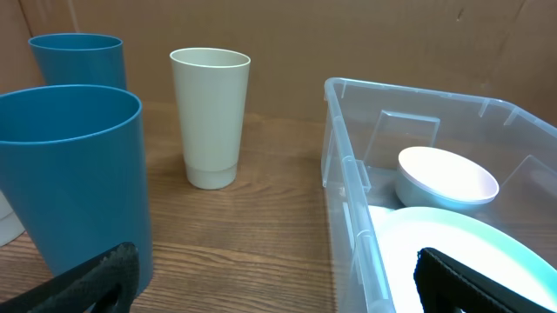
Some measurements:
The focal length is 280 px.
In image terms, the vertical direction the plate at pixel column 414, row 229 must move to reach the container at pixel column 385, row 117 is up.
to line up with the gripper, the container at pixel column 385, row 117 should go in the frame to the left.
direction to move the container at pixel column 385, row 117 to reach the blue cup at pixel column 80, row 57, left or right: left
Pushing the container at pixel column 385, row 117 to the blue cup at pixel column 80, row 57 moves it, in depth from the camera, closer
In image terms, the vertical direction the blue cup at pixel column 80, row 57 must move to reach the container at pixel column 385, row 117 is down.
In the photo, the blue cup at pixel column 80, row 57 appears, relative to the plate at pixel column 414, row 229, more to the left.
